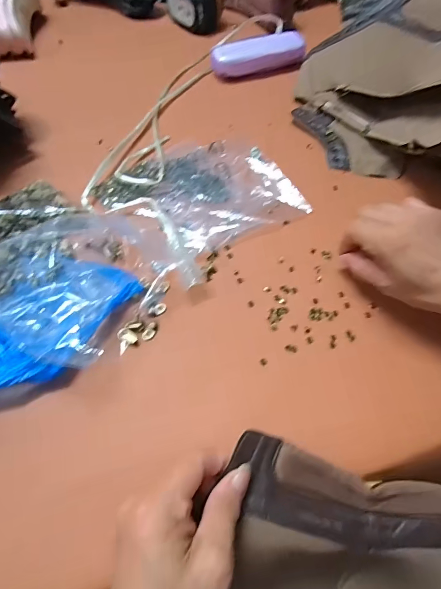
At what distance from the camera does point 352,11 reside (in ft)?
1.60

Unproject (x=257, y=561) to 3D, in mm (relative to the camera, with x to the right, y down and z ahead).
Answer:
(22, 159, 211)

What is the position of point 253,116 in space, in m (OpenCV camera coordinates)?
(0.044, -0.236, 0.471)

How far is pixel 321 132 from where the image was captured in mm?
457

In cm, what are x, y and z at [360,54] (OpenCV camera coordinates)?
(17.6, -30.0, 44.4)

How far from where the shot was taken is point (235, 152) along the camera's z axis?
43.2 cm

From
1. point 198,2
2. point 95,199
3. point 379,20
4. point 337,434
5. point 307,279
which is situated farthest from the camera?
point 198,2

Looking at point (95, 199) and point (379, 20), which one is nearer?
point (95, 199)

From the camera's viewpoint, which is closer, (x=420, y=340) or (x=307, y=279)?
(x=420, y=340)

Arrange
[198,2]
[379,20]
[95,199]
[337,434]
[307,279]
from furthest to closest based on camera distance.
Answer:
[198,2], [379,20], [95,199], [307,279], [337,434]

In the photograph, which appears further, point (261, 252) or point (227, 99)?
point (227, 99)

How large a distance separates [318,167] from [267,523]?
37.3cm

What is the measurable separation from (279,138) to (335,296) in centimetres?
23.4

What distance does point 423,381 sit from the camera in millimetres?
294

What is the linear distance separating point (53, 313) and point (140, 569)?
0.21 metres

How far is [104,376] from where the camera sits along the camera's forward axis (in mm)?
296

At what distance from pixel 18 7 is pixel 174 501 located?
73.1cm

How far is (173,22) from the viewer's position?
0.62 m

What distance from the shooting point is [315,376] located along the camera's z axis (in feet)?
0.98

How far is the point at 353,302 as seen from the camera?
32.9 centimetres

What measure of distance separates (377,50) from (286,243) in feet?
0.93

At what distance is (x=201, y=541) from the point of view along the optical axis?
7.27 inches

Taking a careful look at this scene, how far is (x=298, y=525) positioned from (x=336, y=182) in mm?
344
